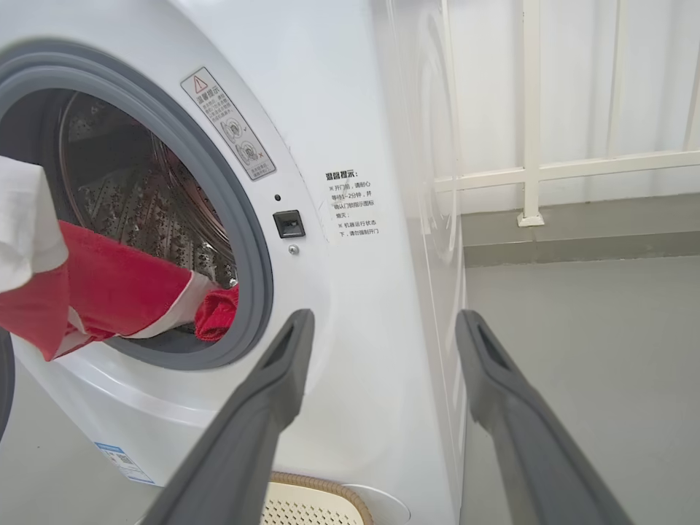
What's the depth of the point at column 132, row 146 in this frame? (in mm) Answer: 696
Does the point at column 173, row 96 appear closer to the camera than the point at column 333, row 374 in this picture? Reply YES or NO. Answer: YES.
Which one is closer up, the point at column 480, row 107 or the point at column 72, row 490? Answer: point at column 72, row 490
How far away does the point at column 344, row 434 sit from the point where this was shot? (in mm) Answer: 388
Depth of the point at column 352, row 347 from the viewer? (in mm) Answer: 320
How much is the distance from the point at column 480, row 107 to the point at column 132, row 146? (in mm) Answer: 993
